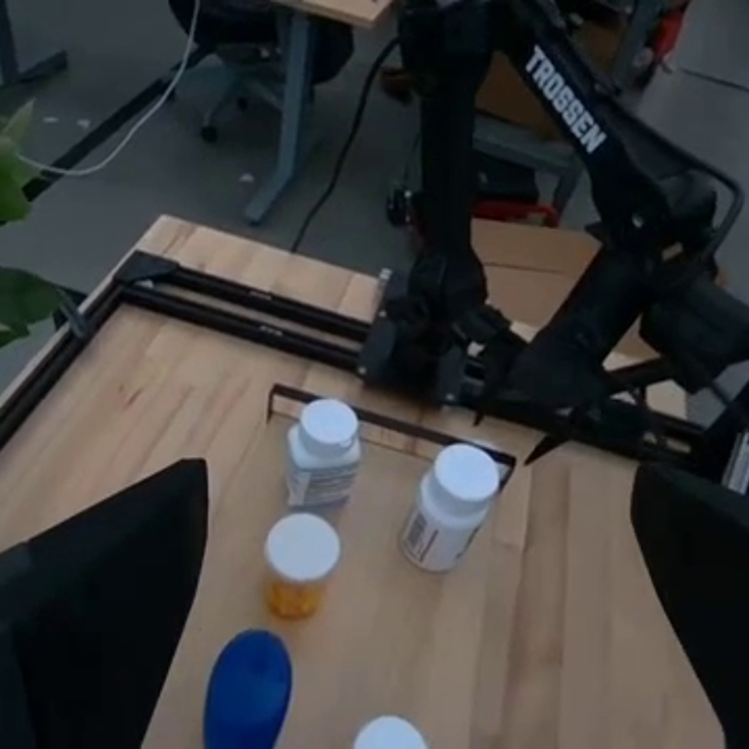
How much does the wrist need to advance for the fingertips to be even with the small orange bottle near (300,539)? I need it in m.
0.259 meters
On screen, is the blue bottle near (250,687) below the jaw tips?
yes
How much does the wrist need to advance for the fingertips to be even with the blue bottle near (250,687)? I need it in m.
0.158 meters
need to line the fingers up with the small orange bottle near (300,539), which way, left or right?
left
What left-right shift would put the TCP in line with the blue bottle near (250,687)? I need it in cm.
left: 7.0 centimeters
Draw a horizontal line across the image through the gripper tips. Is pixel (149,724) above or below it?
below
